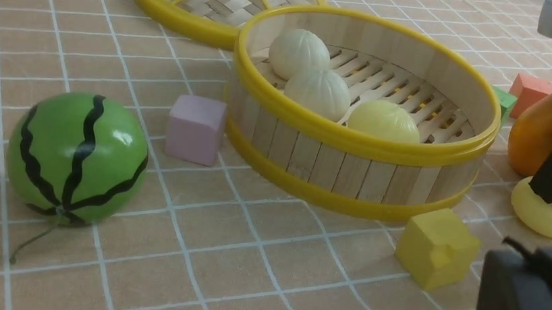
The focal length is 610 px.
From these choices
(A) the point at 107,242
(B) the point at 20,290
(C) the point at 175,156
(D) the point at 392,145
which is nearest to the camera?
(B) the point at 20,290

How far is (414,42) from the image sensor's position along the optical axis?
0.569 meters

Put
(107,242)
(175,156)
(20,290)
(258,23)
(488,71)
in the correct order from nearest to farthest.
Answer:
(20,290), (107,242), (175,156), (258,23), (488,71)

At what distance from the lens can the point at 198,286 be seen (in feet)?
1.149

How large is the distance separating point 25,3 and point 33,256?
315mm

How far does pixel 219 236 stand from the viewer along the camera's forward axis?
38.6 centimetres

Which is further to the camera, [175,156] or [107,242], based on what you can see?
[175,156]

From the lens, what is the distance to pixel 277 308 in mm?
351

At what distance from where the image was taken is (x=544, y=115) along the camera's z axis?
50.0cm

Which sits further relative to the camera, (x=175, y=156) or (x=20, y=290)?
(x=175, y=156)

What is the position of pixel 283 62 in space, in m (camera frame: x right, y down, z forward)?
(0.006, -0.076, 0.495)

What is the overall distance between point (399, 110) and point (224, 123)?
12.9cm

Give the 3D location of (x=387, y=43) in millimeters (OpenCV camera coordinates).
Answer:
(106, -107, 580)

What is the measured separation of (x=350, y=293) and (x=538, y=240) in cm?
17.7

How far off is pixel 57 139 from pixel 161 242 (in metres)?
0.090

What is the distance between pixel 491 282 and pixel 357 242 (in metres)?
0.308

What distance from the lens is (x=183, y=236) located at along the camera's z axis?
1.242 feet

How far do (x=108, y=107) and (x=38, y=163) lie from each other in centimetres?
5.1

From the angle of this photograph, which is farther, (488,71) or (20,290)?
(488,71)

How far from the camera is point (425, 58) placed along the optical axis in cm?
56.7

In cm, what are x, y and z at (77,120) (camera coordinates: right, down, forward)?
(-10.7, -1.8, 33.1)

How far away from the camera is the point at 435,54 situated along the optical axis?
559 millimetres

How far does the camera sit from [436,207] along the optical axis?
45.2 centimetres
